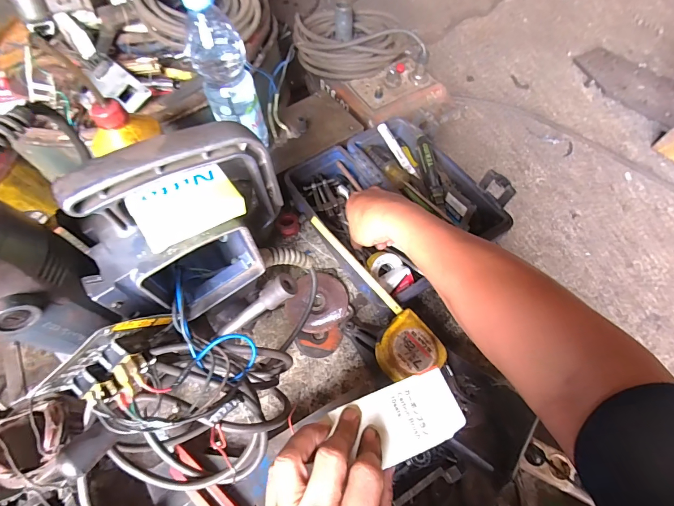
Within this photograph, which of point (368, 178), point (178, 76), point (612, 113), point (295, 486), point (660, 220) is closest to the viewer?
point (295, 486)

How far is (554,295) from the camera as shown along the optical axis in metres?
0.274

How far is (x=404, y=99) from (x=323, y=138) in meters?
0.242

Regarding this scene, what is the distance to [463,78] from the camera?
3.831 feet

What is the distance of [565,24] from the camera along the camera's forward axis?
128.1 centimetres

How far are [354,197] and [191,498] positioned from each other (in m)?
0.403

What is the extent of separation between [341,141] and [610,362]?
463mm

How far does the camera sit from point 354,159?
0.567 meters

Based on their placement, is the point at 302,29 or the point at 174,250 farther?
the point at 302,29

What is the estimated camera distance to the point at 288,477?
245mm

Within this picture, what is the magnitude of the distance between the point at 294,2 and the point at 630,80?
126.5 cm

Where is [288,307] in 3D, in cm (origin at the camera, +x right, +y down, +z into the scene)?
(-7.2, 8.1, 52.4)

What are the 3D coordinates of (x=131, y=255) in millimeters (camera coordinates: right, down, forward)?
(-160, 2, 274)

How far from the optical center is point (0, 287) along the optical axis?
8.76 inches

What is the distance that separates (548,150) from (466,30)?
0.607m

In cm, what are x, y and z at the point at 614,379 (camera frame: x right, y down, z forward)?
(18.6, 8.5, 23.6)

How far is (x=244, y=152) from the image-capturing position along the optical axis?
0.305 meters

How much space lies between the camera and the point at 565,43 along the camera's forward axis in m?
1.221

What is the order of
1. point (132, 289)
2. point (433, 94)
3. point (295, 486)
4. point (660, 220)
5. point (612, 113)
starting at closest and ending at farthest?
point (295, 486) < point (132, 289) < point (433, 94) < point (660, 220) < point (612, 113)

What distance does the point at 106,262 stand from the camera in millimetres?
272

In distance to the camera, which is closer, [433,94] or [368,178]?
[368,178]

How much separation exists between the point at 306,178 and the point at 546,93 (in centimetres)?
99.4

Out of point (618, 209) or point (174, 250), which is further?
point (618, 209)
